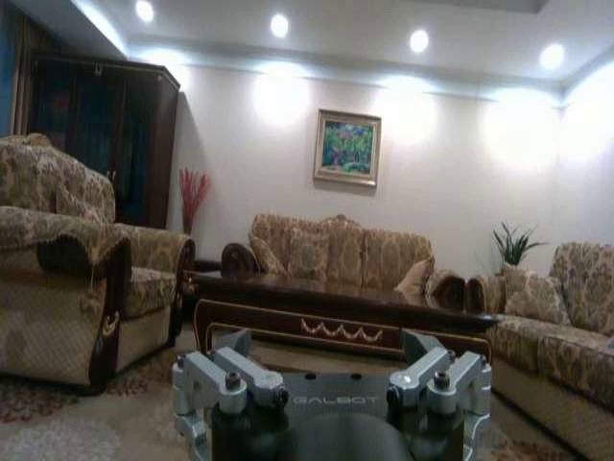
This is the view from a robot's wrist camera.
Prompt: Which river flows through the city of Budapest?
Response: The Danube.

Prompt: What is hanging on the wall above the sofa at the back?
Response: A framed, colorful painting.

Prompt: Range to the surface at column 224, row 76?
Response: 3.89 m.

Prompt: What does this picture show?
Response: A living room with ornate patterned sofas, a dark wooden table, a framed painting on the wall and a robot gripper in the foreground.

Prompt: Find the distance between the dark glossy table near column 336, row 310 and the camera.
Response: 1.71 m.

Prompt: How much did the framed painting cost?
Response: The photo can't tell that.

